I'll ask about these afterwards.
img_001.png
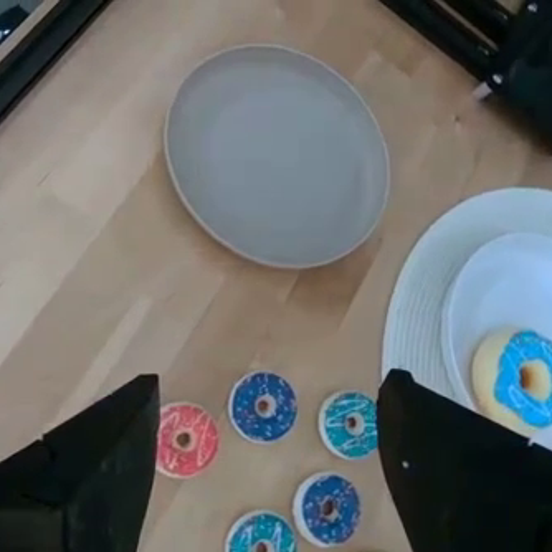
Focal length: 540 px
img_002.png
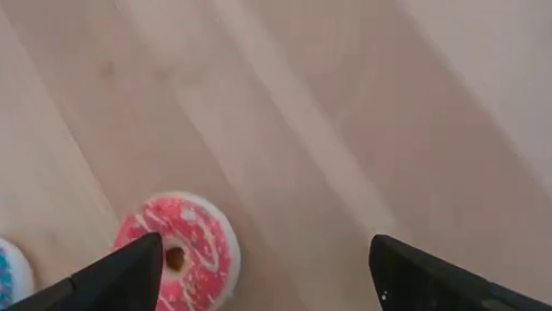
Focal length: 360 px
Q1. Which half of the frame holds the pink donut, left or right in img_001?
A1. left

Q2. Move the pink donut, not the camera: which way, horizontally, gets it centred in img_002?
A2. right

